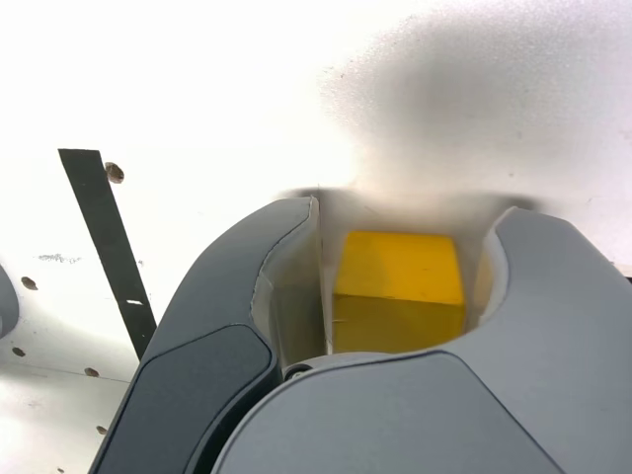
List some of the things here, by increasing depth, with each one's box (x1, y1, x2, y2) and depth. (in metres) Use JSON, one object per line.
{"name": "yellow block", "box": [333, 232, 465, 353], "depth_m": 0.116}
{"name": "black tape strip", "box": [58, 149, 156, 358], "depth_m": 0.163}

